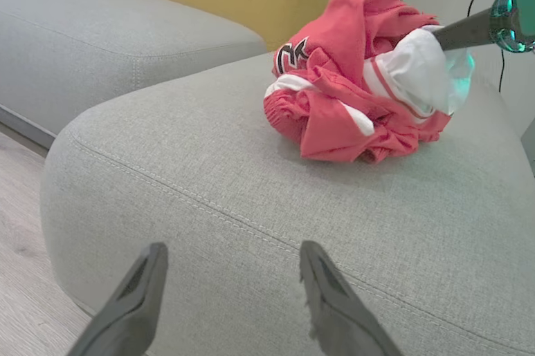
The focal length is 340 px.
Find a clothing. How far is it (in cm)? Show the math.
Location: (348, 104)
Edges: (299, 151), (434, 19)
Size in the image = sqrt((434 - 299)^2 + (151 - 19)^2) = 189 px
Physical size: about 16.7 cm
Distance = focal length * physical size / size in the image = 340 * 16.7 / 189 = 30.0 cm
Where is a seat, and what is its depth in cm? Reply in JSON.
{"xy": [424, 236], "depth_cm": 28.5}
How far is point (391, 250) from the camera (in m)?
0.273
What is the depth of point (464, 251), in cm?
28.0
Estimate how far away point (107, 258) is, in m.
0.354
